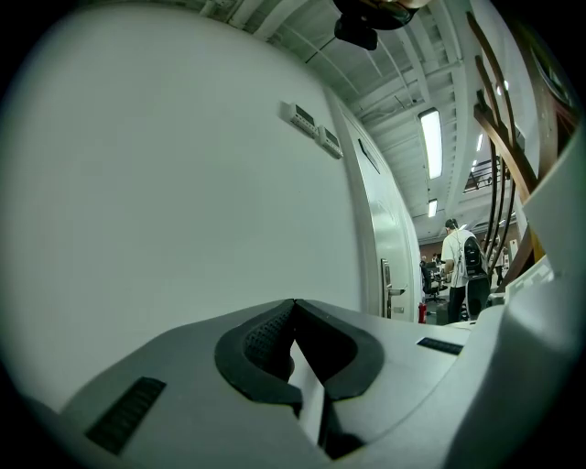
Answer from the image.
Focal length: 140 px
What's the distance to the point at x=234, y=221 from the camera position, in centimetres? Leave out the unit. 15.3
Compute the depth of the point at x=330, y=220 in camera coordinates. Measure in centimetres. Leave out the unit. 28.4
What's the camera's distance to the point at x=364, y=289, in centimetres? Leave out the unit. 33.6
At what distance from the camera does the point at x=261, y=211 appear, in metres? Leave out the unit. 0.179
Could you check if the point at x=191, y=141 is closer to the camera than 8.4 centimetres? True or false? False
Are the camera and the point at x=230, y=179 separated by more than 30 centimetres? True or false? False
